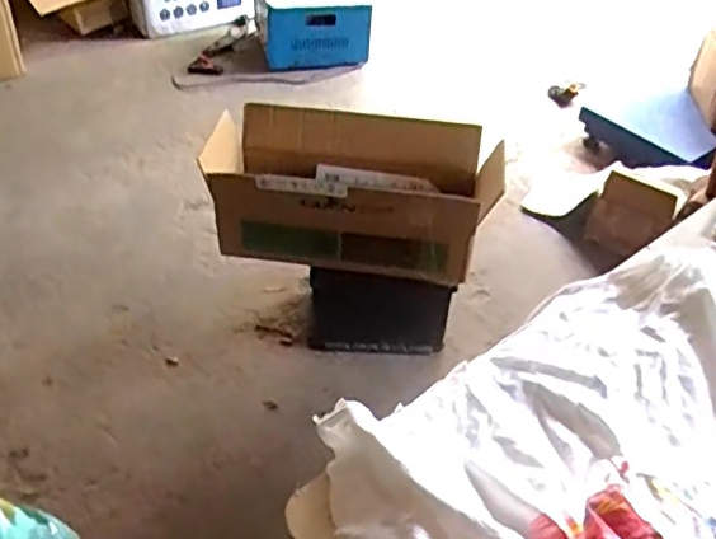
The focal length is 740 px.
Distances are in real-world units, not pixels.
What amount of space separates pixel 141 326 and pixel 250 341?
193 millimetres

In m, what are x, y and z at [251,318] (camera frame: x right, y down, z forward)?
(-0.189, 0.087, 1.318)

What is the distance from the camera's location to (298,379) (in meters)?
1.207

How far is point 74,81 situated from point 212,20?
0.416 meters

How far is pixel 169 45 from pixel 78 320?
895 millimetres

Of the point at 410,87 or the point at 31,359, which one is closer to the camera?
the point at 31,359

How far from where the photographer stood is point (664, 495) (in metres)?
0.567

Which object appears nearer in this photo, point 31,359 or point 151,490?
point 151,490

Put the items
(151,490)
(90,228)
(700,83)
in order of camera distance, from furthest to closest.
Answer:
(700,83) > (90,228) > (151,490)

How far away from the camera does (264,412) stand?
1.165 m

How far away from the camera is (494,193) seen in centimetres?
100.3

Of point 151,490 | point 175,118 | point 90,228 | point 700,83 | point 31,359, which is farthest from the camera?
point 175,118

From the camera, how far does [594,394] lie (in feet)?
2.105

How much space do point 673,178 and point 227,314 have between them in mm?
886

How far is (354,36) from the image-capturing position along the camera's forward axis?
1851 mm

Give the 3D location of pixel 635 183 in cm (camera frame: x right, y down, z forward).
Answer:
(51.0, -15.8, 136.1)

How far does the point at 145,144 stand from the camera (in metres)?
1.774

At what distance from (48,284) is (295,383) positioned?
511 mm

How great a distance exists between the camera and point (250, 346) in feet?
4.190

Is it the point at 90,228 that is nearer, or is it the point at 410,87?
the point at 90,228

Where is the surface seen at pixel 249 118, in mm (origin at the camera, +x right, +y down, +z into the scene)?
(-170, -236, 1161)

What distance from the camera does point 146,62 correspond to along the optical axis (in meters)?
1.889

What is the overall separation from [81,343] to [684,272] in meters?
0.975
